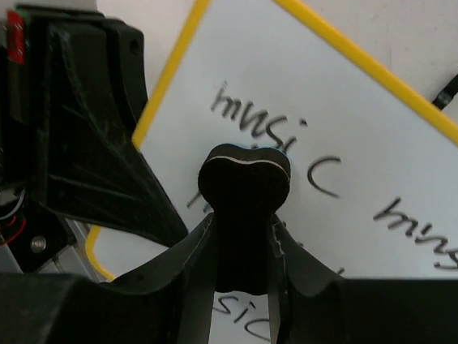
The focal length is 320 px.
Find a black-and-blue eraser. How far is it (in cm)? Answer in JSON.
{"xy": [242, 206], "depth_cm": 13.6}
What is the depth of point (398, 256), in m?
0.157
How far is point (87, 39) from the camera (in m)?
0.140
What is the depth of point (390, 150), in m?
0.140
